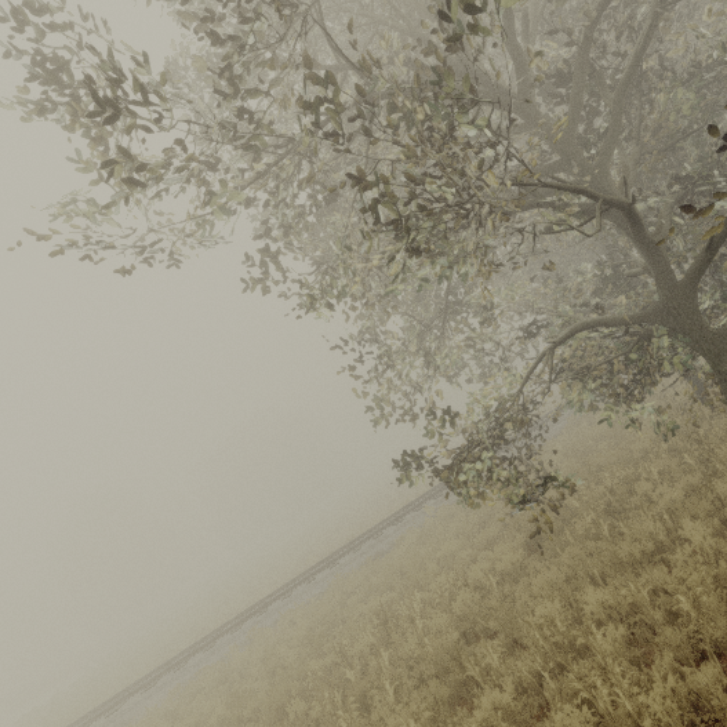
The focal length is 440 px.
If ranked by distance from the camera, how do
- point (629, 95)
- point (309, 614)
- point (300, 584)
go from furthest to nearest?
point (300, 584), point (309, 614), point (629, 95)

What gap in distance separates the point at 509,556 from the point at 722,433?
500cm

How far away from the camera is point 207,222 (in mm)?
6065

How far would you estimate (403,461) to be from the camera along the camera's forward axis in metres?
9.34

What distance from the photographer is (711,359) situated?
6.88 m

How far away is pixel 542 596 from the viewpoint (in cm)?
756

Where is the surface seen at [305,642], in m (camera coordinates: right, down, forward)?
(-1.49, 7.35, 11.70)

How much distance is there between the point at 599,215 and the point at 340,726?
8.90 metres

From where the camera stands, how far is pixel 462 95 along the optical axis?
4.59 m

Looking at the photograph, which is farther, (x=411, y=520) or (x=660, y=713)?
(x=411, y=520)

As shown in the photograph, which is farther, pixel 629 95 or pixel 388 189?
pixel 629 95

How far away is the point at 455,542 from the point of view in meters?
13.0

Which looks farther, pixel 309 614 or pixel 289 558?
pixel 289 558

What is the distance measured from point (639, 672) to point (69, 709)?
2880cm

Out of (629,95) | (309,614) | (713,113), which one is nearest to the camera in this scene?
(629,95)

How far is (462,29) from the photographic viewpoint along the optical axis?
13.1ft
